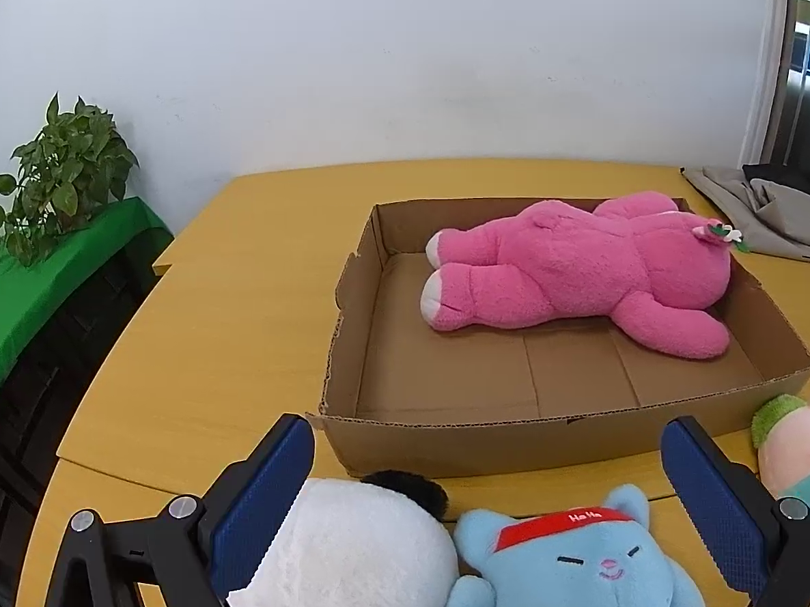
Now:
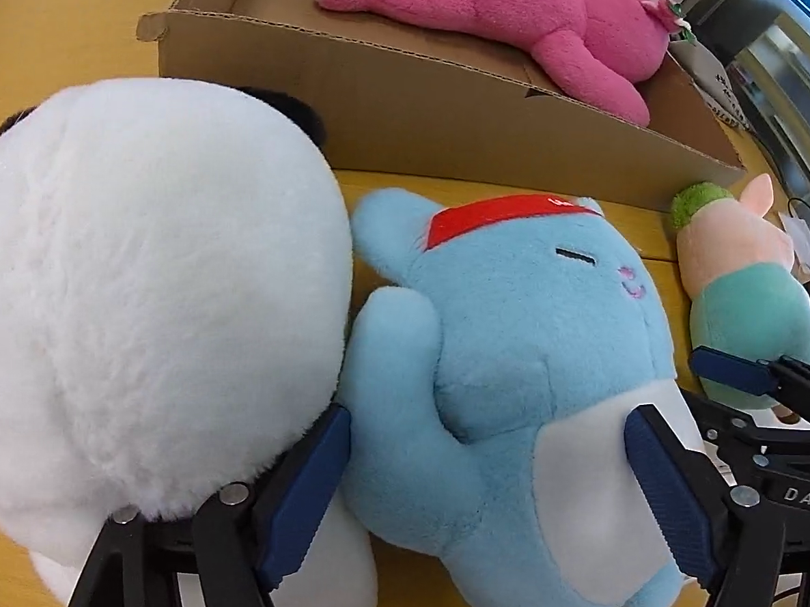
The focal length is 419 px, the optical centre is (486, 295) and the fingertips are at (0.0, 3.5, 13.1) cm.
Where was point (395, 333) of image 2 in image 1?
[466, 605]
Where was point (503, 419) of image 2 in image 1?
out of view
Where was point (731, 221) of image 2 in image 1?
[799, 435]
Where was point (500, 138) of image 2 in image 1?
[567, 445]
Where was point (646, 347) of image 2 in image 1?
out of view
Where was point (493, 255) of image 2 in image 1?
[523, 562]
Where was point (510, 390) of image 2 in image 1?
out of view
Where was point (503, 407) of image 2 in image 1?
out of view
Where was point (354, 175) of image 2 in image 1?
[474, 479]
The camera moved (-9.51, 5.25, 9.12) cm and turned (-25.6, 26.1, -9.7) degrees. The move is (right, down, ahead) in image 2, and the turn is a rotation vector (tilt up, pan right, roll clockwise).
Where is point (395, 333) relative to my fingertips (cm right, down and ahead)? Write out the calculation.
In image 1: (466, 605)
Lens distortion: large, but it has little effect on this depth
Corrected for the turn = (466, 605) rotated by (25.6, -26.1, 9.7) degrees = (242, 375)
Shift in x = 242 - 395 = -153 px
Pixels from centre = 242 - 486 = -244 px
Depth = (focal length · move right - pixels from centre · move ahead) / shift = (419 · (-9.51) - (-244) · 9.12) / (-153) = (-3984.69 - (-2225.28)) / (-153) = -1759.41 / (-153) = 11.5 cm
Right of the camera = (x - centre x) · depth / focal length = (395 - 486) · 11.5 / 419 = -2.5 cm
Down from the camera = (y - centre y) · depth / focal length = (333 - 295) · 11.5 / 419 = 1.0 cm
From the fingertips = (right, down, depth) - fingertips = (-2.5, 1.0, 11.5) - (0.0, 3.5, 13.1) = (-2.5, -2.5, -1.6) cm
If I closed now, would that point be between the fingertips? no
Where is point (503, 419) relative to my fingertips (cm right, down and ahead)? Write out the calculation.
In image 1: out of view, so can't triangulate
Depth by eye ≈ 11.1 cm
Right of the camera = (x - centre x) · depth / focal length = (503 - 486) · 11.1 / 419 = 0.5 cm
Down from the camera = (y - centre y) · depth / focal length = (419 - 295) · 11.1 / 419 = 3.3 cm
From the fingertips = (right, down, depth) - fingertips = (0.5, 3.3, 11.1) - (0.0, 3.5, 13.1) = (0.5, -0.2, -2.0) cm
If I closed now, would that point be between the fingertips? yes
